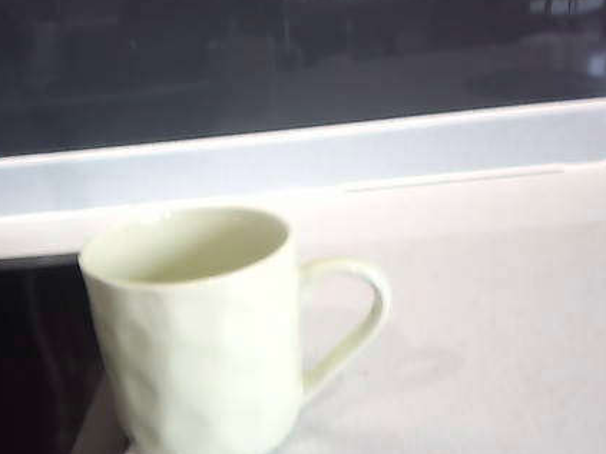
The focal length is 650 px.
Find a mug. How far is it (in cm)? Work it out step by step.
Position in the image: (201, 343)
Edges: (107, 370), (384, 285)
Apparent span = sqrt((384 - 107)^2 + (370 - 285)^2) = 290 px
Physical span ≈ 11.8 cm
Depth = focal length * physical span / apparent span = 650 * 11.8 / 290 = 26.4 cm
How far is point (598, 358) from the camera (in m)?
0.320
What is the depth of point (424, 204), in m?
0.547
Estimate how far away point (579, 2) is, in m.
0.545
